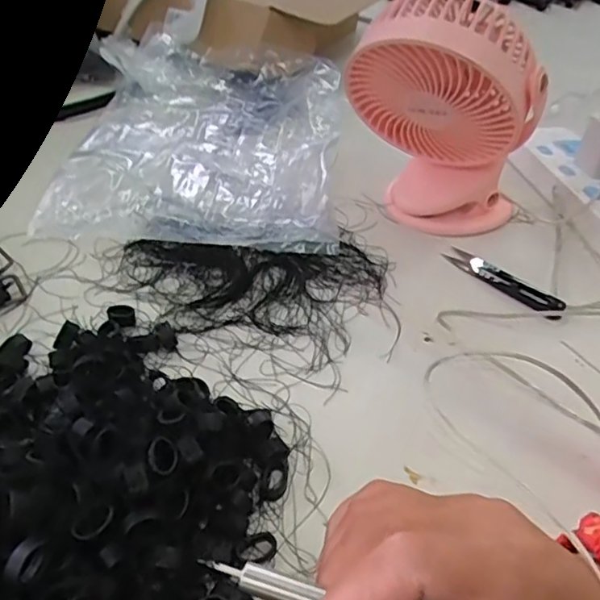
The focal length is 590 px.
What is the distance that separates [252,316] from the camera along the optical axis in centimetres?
42.2

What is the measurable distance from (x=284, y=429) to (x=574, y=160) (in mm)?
389

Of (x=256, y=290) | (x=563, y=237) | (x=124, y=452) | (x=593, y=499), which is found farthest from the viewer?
(x=563, y=237)

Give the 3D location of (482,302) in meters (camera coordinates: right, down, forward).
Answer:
(0.135, 0.002, 0.439)

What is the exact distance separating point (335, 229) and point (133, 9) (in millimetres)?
423

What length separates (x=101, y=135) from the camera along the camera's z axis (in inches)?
21.51

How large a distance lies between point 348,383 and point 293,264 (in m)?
0.106

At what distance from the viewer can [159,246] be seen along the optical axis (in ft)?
1.523

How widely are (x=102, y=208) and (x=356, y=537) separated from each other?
350mm

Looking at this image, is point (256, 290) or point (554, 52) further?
point (554, 52)

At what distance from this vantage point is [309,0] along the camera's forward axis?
886 mm

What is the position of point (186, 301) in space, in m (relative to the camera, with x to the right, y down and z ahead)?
(-0.082, 0.001, 0.431)

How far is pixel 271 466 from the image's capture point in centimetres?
33.1

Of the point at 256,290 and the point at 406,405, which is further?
the point at 256,290

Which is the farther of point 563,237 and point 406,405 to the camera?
point 563,237

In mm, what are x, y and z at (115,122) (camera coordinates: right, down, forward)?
(-177, -170, 568)

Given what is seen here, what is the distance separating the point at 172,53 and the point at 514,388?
508mm

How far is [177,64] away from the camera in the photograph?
2.132ft

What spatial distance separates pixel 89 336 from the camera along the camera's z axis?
0.387m

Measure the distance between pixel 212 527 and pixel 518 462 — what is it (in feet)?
0.588

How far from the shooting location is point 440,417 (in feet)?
1.202

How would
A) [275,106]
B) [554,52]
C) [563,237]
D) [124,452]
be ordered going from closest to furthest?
1. [124,452]
2. [563,237]
3. [275,106]
4. [554,52]

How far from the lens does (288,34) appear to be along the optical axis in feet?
2.198
